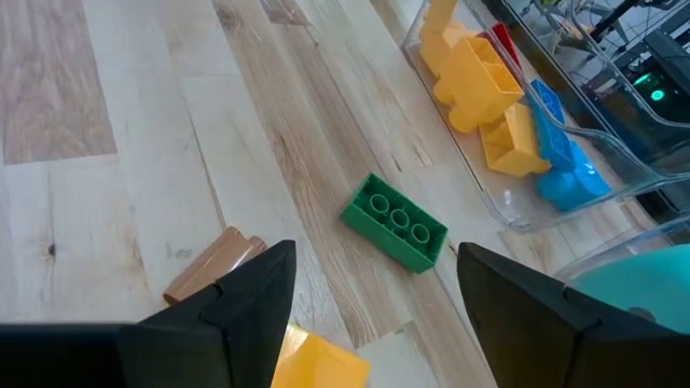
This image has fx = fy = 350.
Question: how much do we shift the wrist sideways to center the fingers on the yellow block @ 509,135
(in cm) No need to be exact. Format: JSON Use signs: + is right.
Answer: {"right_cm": 13}

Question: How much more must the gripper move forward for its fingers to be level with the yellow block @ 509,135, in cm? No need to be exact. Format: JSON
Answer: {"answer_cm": 21}

